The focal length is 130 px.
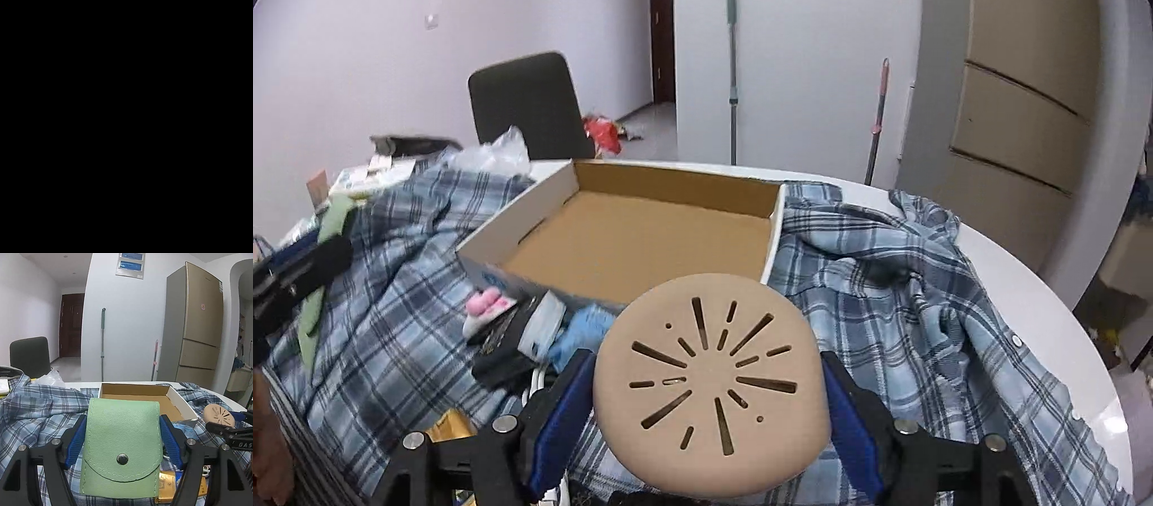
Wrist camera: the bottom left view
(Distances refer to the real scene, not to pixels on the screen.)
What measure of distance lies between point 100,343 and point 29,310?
6.036ft

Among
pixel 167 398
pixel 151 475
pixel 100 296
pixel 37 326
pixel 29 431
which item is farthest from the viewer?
pixel 37 326

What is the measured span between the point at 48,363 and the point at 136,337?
3.202 ft

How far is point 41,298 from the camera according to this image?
1.896 metres

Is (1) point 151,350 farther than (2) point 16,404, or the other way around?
(1) point 151,350

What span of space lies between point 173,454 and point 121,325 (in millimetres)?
1421

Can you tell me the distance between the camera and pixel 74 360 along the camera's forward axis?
3.628 meters

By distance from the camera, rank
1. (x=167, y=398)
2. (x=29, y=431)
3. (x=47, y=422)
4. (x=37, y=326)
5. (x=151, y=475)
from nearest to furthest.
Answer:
1. (x=151, y=475)
2. (x=29, y=431)
3. (x=47, y=422)
4. (x=167, y=398)
5. (x=37, y=326)

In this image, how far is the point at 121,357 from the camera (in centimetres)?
145.9

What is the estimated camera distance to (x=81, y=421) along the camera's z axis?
0.094m

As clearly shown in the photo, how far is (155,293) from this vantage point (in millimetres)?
1228

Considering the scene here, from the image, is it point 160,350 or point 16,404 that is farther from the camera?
point 160,350

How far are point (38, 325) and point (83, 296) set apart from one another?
1.839m

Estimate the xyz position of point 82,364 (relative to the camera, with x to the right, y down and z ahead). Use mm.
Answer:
(-510, -182, 1412)

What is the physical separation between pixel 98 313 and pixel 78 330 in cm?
273.0

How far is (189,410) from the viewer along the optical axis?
1.007ft

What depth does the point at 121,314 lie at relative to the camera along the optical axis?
1.280 m

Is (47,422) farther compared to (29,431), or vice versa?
(47,422)

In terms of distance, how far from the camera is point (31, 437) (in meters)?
0.173

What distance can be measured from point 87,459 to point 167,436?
0.065 m

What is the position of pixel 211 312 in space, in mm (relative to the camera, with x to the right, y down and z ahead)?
(834, -666, 900)

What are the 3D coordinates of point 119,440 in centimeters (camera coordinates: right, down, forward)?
(-0.5, 4.9, 9.4)

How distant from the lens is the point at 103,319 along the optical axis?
1256 millimetres
